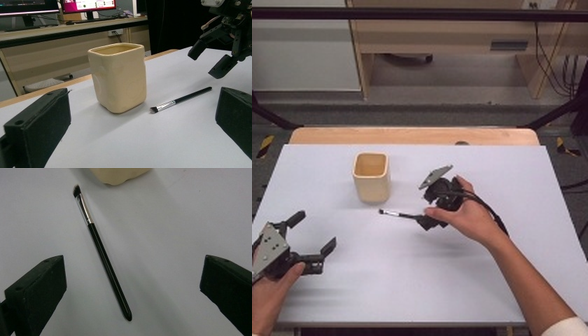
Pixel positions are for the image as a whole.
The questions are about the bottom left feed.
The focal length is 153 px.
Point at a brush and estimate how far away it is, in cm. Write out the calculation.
Pixel: (101, 252)
Edges: (75, 187), (130, 321)
Apparent size = √((130 − 75)² + (321 − 187)²) = 145 px
True size ≈ 15.9 cm
Distance from the camera = focal length × true size / apparent size = 153 × 15.9 / 145 = 16.8 cm
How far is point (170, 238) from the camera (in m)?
0.17
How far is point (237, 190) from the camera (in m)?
0.21
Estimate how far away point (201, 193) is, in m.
0.20
